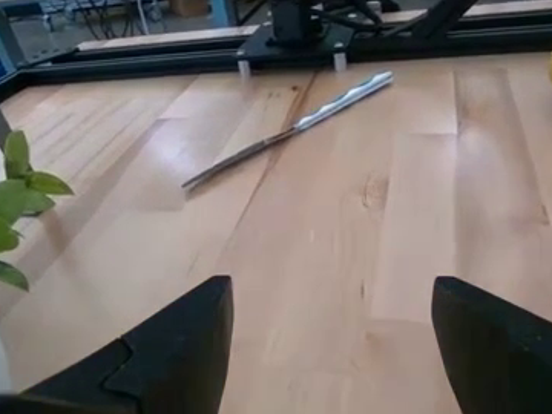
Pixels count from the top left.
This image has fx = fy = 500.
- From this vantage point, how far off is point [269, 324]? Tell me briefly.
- Point [269, 324] appears at a camera distance of 24.5 centimetres.
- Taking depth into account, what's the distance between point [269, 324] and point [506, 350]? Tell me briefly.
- Going straight from point [269, 324] to point [506, 350] covers 17.8 centimetres.
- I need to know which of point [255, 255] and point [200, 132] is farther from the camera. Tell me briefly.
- Given point [255, 255] and point [200, 132], the farther one from the lens is point [200, 132].
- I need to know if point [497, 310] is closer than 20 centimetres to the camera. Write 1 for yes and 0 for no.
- 1
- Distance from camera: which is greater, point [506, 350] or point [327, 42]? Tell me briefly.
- Out of point [506, 350] and point [327, 42], the one further from the camera is point [327, 42].
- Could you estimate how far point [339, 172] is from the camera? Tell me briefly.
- From where the picture was taken, point [339, 172] is about 35.0 centimetres away.
